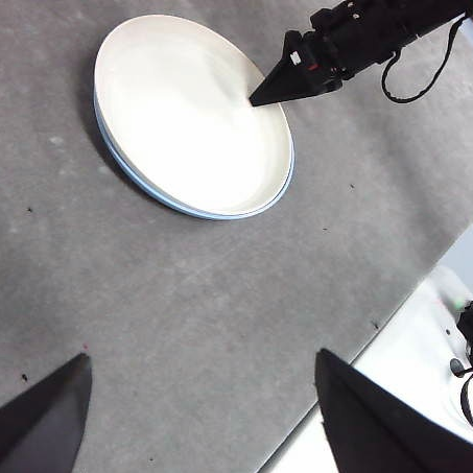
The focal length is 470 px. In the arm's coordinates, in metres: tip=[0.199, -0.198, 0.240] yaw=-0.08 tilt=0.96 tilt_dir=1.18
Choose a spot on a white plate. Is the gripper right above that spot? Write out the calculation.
White plate: at (182, 127)
Where the gripper would land: (70, 467)
Error right in the image ≈ 0.061 m
Error up in the image ≈ 0.294 m
Image right, in the arm's axes = (cos(yaw), sin(yaw)) = (cos(-0.08), sin(-0.08)) = (0.997, -0.080)
Image up, in the arm's axes = (-sin(yaw), cos(yaw)) = (0.080, 0.997)
Move = error right × image right + error up × image up = 0.061 × (0.997, -0.080) + 0.294 × (0.080, 0.997) = (0.084, 0.288) m
Target = tip + move = (0.199, -0.198) + (0.084, 0.288) = (0.283, 0.090) m
Distance to move = √(0.084² + 0.288²) = 0.300 m
Lined up (within 0.02 m)? 0.300 ≥ 0.02, so no
